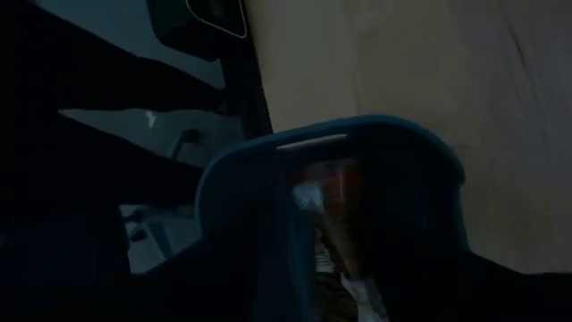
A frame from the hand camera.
[INFO] the blue bin located at column 235, row 189 along-axis offset from fingertips (metres): 0.02
[INFO] sideways offset of the blue bin located at column 235, row 189 from fingertips (metres): 0.03 left
